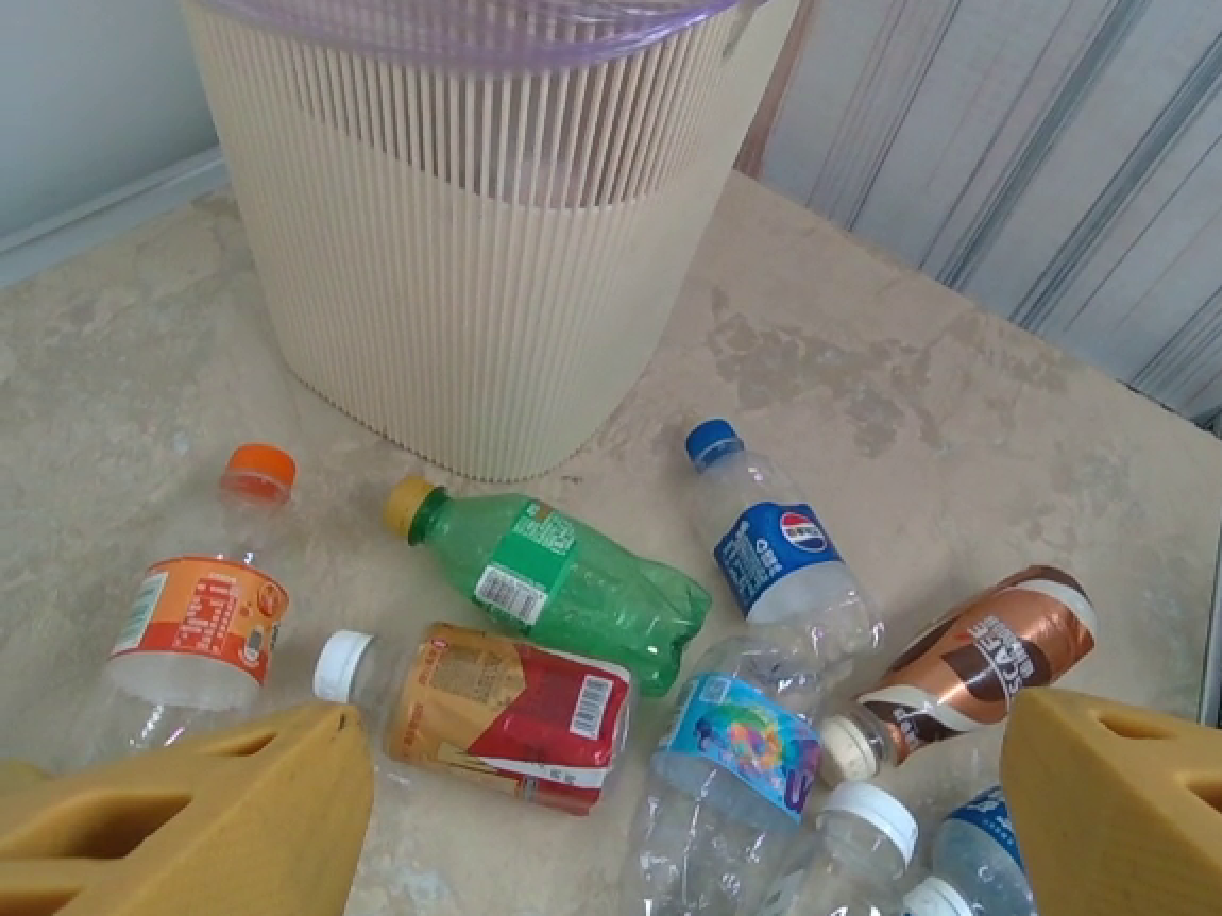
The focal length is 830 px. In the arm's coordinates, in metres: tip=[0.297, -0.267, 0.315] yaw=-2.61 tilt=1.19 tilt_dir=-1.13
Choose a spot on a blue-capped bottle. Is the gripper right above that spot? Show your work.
Blue-capped bottle: pixel (787, 572)
Spot straight below the gripper: below the image
Error right in the image: about 0.109 m
Error up in the image: about 0.182 m
Image right, in the arm's axes = (cos(yaw), sin(yaw)) = (cos(-2.61), sin(-2.61)) = (-0.862, -0.507)
Image up, in the arm's axes = (-sin(yaw), cos(yaw)) = (0.507, -0.862)
Move = error right * image right + error up * image up = 0.109 * (-0.862, -0.507) + 0.182 * (0.507, -0.862) = (-0.002, -0.212) m
Target = tip + move = (0.297, -0.267) + (-0.002, -0.212) = (0.295, -0.479) m
Length of the move = sqrt((-0.002)^2 + (-0.212)^2) = 0.212 m
Lined up (within 0.02 m)? 0.212 >= 0.02, so no
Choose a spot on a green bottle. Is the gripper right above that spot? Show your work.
Green bottle: pixel (549, 577)
Spot straight below the gripper: below the image
Error right in the image: about -0.006 m
Error up in the image: about 0.160 m
Image right, in the arm's axes = (cos(yaw), sin(yaw)) = (cos(-2.61), sin(-2.61)) = (-0.862, -0.507)
Image up, in the arm's axes = (-sin(yaw), cos(yaw)) = (0.507, -0.862)
Move = error right * image right + error up * image up = -0.006 * (-0.862, -0.507) + 0.160 * (0.507, -0.862) = (0.086, -0.135) m
Target = tip + move = (0.297, -0.267) + (0.086, -0.135) = (0.383, -0.402) m
Length of the move = sqrt(0.086^2 + (-0.135)^2) = 0.160 m
Lined up (within 0.02 m)? 0.160 >= 0.02, so no
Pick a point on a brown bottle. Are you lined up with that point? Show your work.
Brown bottle: pixel (1016, 636)
Spot straight below the gripper: below the image
Error right in the image: about 0.225 m
Error up in the image: about 0.158 m
Image right, in the arm's axes = (cos(yaw), sin(yaw)) = (cos(-2.61), sin(-2.61)) = (-0.862, -0.507)
Image up, in the arm's axes = (-sin(yaw), cos(yaw)) = (0.507, -0.862)
Move = error right * image right + error up * image up = 0.225 * (-0.862, -0.507) + 0.158 * (0.507, -0.862) = (-0.114, -0.250) m
Target = tip + move = (0.297, -0.267) + (-0.114, -0.250) = (0.183, -0.517) m
Length of the move = sqrt((-0.114)^2 + (-0.250)^2) = 0.275 m
Lined up (within 0.02 m)? 0.275 >= 0.02, so no
